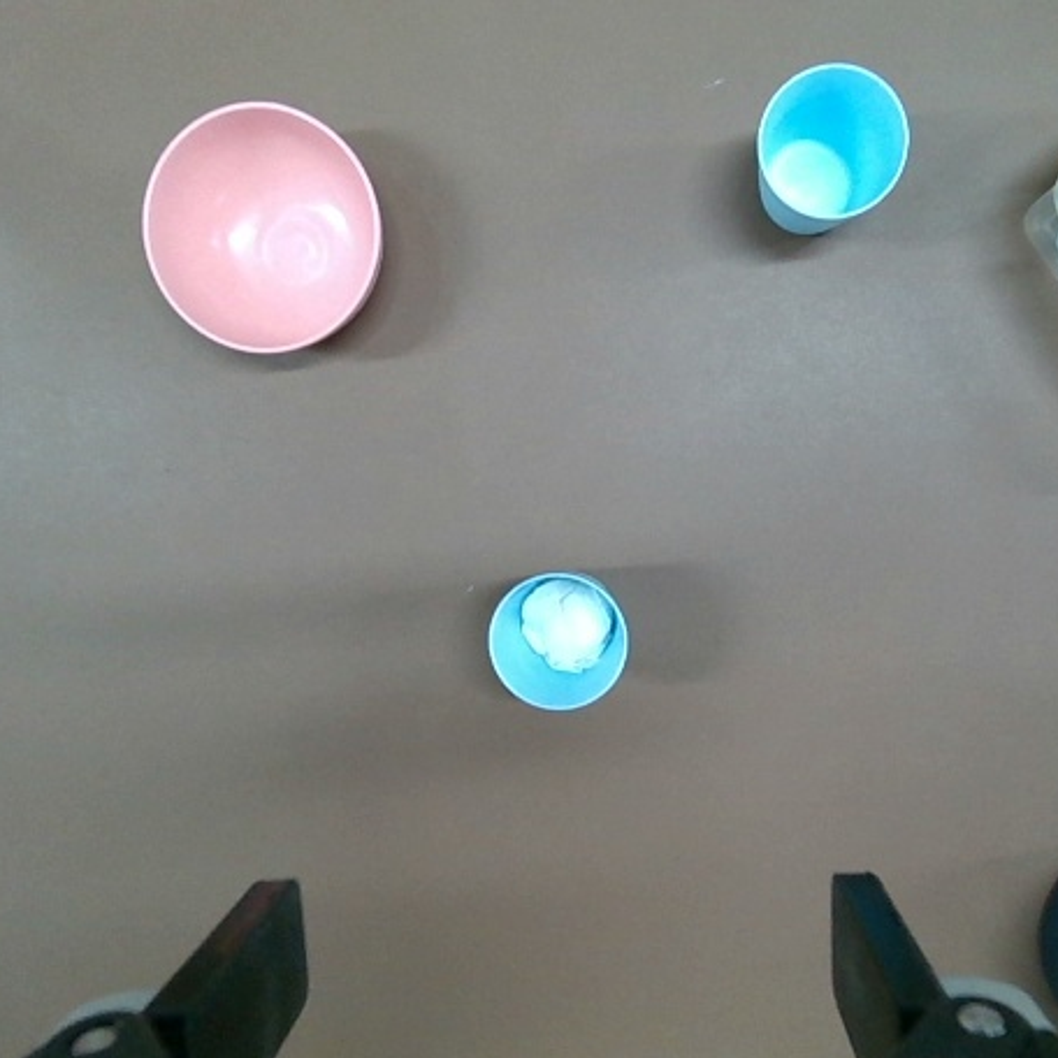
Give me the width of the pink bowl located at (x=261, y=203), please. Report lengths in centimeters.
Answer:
13.5 centimeters
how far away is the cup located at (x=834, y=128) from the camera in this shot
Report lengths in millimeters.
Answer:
511 millimeters
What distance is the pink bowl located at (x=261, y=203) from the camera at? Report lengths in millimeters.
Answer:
532 millimeters
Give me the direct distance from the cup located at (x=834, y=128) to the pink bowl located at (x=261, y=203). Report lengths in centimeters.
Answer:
33.9 centimeters
